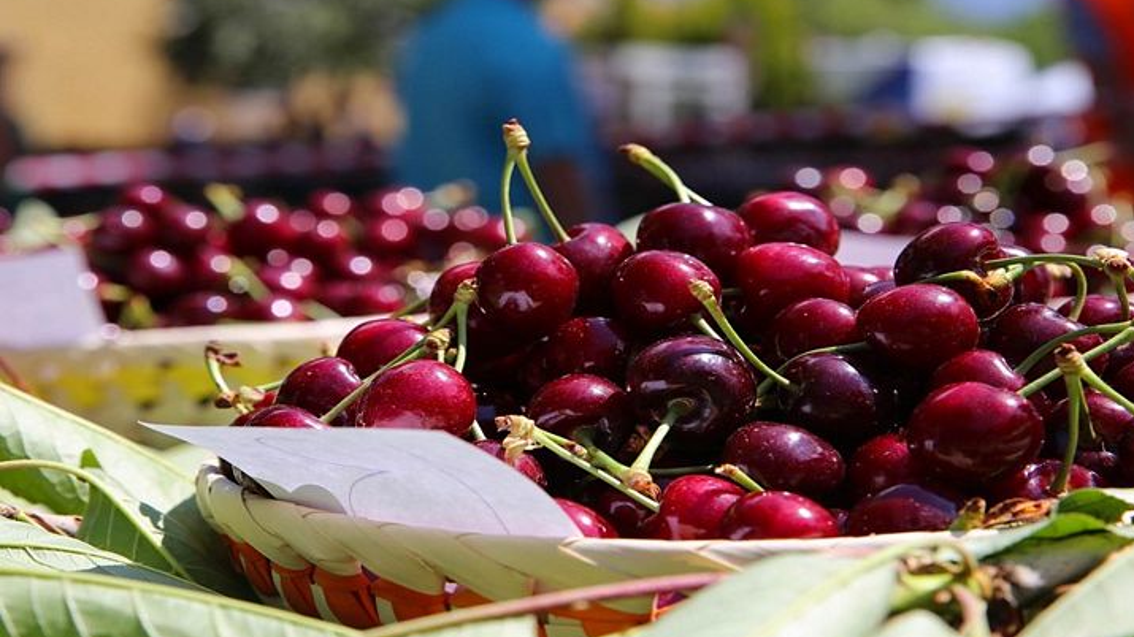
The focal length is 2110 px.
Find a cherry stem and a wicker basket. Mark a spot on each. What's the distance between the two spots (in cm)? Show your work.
Cherry stem: pixel (1069, 338), depth ≈ 44.7 cm
Wicker basket: pixel (457, 561), depth ≈ 40.4 cm
Offset across the image ≈ 13.3 cm
Depth offset = 44.7 - 40.4 = 4.3 cm
Distance = √(offset across the image² + depth offset²) = √(13.3² + 4.3²) = 14.0 cm
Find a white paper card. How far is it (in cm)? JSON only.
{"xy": [389, 476], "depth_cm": 40.5}
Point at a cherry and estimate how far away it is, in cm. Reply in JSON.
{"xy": [974, 433], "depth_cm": 41.0}
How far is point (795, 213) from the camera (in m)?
0.51
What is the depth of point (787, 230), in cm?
50.8
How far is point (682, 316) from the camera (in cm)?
46.2
